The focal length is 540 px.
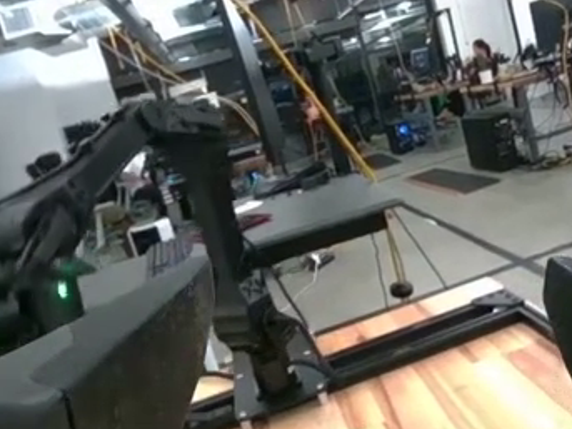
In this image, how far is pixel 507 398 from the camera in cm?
61.9

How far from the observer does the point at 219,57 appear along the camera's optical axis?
516.3 cm

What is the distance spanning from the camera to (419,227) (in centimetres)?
405.1

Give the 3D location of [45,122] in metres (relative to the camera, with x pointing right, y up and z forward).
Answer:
(-2.123, 0.824, 4.971)

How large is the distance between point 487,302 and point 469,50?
4.783 meters

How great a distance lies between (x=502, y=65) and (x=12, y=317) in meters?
5.193

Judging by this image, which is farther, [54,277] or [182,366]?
[54,277]

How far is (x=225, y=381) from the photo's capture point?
0.873 meters

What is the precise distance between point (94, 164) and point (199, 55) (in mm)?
4884

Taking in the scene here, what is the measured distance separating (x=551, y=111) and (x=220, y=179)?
502.1cm

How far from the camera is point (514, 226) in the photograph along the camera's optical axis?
3.521m

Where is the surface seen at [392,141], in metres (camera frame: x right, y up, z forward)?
(1.097, 0.753, 5.432)

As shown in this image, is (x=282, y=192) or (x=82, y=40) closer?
(x=282, y=192)

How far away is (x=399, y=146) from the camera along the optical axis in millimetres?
5454

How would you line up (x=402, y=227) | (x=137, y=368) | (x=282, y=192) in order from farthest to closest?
(x=402, y=227), (x=282, y=192), (x=137, y=368)

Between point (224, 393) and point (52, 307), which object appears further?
point (224, 393)

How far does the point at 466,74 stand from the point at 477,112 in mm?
394

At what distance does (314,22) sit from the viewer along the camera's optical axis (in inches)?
207.24

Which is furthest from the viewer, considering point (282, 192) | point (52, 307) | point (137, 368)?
point (282, 192)

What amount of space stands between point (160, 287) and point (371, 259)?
11.567ft

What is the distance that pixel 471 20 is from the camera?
5004mm

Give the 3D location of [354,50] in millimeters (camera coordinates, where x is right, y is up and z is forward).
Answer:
(687, 1633, 5277)

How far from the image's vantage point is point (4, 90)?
16.053 ft
